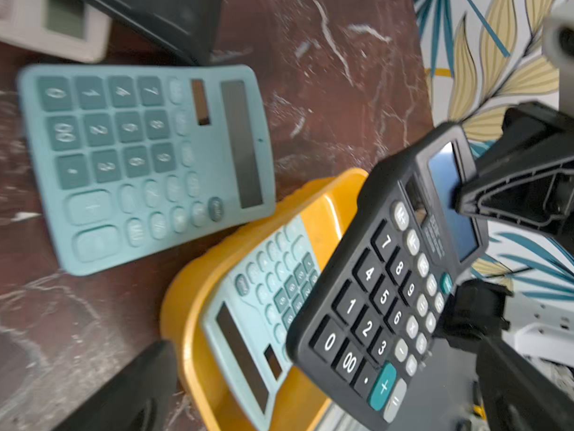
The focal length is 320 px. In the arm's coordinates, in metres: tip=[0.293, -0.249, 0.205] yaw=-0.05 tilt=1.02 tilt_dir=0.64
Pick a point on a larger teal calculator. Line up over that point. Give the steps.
Larger teal calculator: at (148, 165)
Spot straight below the gripper: (106, 272)
Gap right in the picture ≈ 0.015 m
Gap up in the picture ≈ 0.068 m
Picture right, in the arm's axes = (cos(yaw), sin(yaw)) = (cos(-0.05), sin(-0.05)) = (0.999, -0.050)
Picture up, in the arm's axes = (-sin(yaw), cos(yaw)) = (0.050, 0.999)
Move = gap right · picture right + gap up · picture up = 0.015 · (0.999, -0.050) + 0.068 · (0.050, 0.999) = (0.018, 0.067) m
New position = tip + move = (0.293, -0.249) + (0.018, 0.067) = (0.311, -0.182) m
Distance to move = √(0.018² + 0.067²) = 0.069 m
Lined up before the move (within 0.02 m)? 0.069 ≥ 0.02, so no
